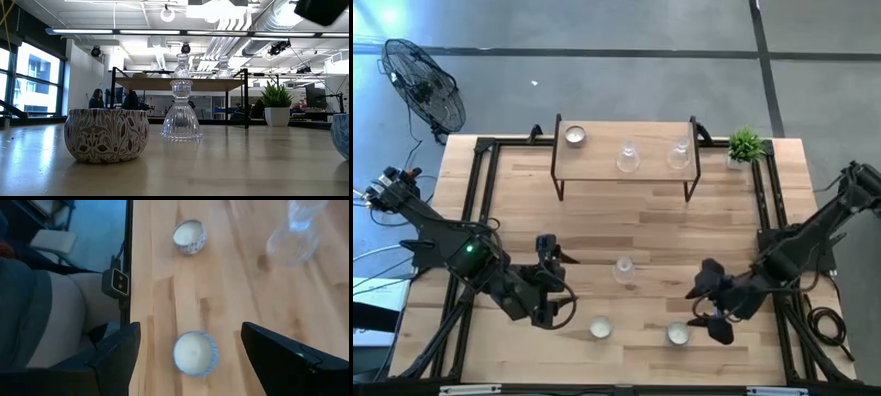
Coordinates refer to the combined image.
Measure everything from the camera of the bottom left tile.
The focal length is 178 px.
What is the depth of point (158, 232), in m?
0.39
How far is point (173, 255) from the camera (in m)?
0.36
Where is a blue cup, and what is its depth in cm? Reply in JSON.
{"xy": [195, 353], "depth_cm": 24.3}
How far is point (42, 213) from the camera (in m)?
2.31
